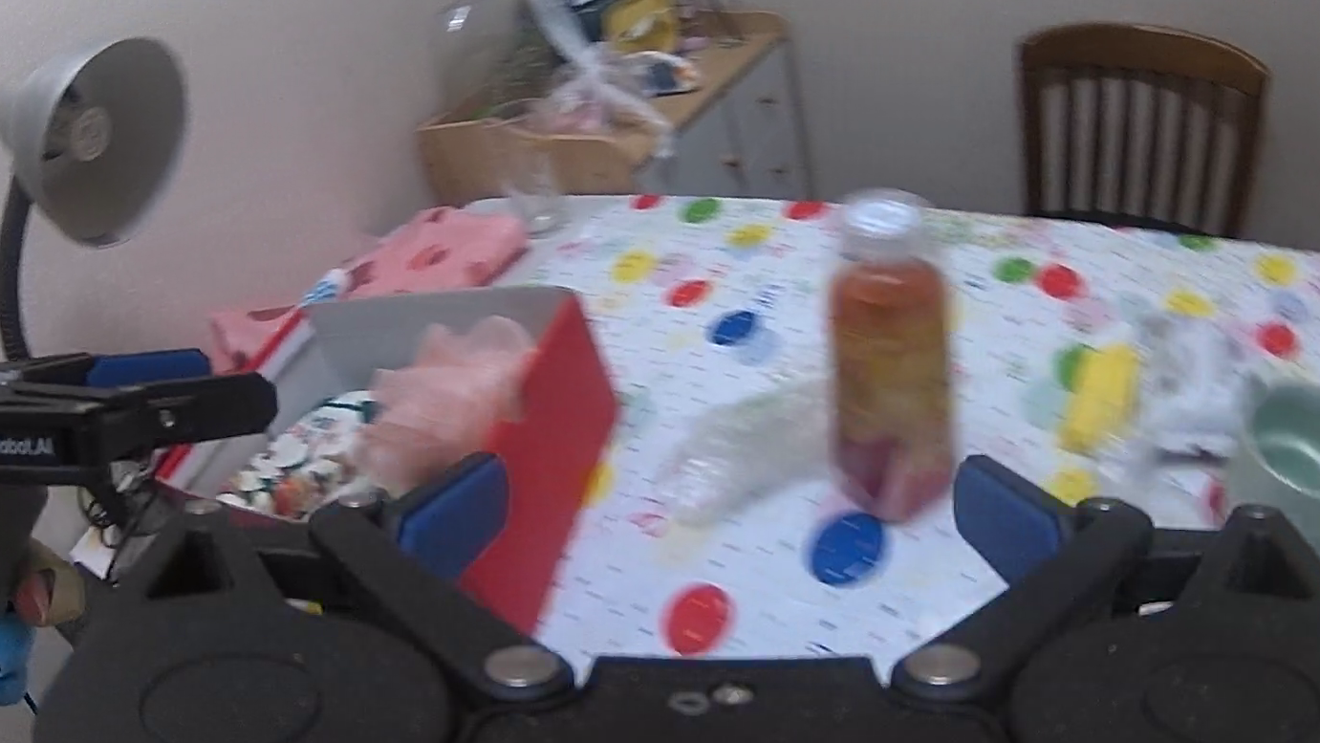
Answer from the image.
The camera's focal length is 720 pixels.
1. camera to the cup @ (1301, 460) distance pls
around 32.3cm
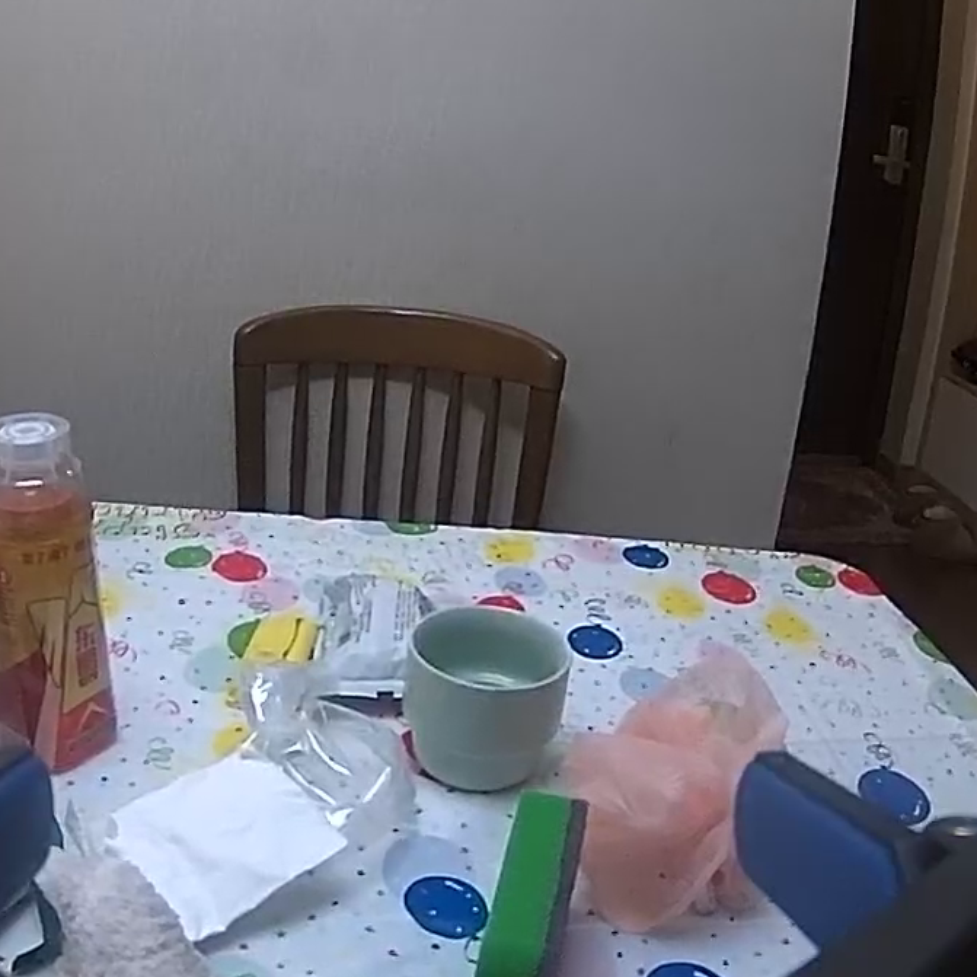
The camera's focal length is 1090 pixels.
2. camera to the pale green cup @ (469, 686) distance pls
around 54.7cm
